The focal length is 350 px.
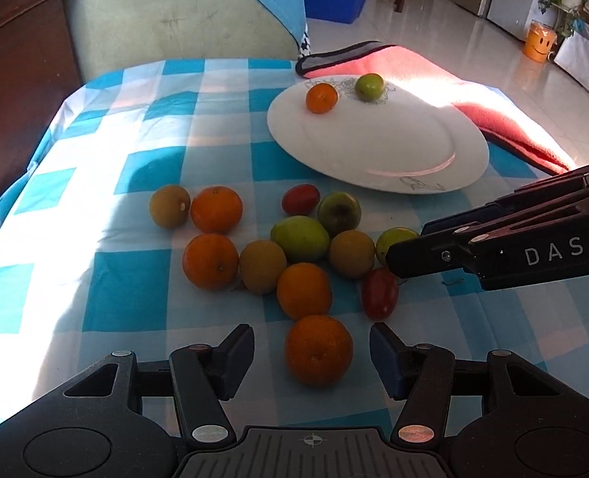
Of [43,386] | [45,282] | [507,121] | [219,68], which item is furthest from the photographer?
[219,68]

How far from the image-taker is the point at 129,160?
0.918 ft

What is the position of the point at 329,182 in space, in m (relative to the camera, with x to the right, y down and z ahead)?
(0.026, -0.042, 0.263)

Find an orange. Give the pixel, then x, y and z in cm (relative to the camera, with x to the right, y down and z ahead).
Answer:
(318, 356), at (1.0, 5.3, 15.3)

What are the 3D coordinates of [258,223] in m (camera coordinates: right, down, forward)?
(-0.024, -0.011, 0.235)

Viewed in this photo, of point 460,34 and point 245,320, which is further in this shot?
point 460,34

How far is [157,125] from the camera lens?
317mm

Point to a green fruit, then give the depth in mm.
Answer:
[370, 86], 330 mm

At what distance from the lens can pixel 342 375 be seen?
0.16m

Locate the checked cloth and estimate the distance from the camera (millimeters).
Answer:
(92, 185), 260 millimeters

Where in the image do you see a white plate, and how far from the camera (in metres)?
(408, 157), 0.282 metres

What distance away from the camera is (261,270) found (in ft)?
0.62

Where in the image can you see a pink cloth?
(478, 110)

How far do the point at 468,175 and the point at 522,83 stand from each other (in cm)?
168.2

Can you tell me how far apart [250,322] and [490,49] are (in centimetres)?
225.0

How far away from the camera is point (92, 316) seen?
0.607ft

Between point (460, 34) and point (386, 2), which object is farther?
point (386, 2)

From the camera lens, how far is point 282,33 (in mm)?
409

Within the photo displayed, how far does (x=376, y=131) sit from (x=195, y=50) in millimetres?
280

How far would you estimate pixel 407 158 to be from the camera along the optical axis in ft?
0.93

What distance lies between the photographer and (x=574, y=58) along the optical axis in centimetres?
153.4

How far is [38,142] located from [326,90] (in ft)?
1.05
